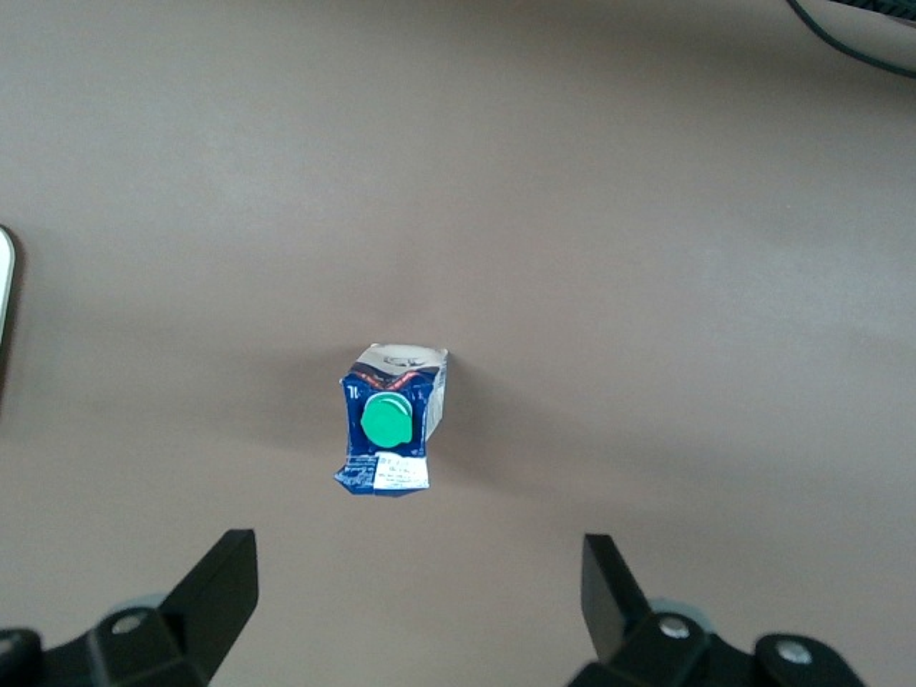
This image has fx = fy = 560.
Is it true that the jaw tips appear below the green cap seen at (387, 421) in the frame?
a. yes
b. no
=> a
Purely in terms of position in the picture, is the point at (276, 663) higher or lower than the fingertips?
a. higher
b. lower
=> b
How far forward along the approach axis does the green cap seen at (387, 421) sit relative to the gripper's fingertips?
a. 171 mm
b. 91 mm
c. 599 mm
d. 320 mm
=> a
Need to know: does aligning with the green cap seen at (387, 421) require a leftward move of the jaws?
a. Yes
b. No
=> a
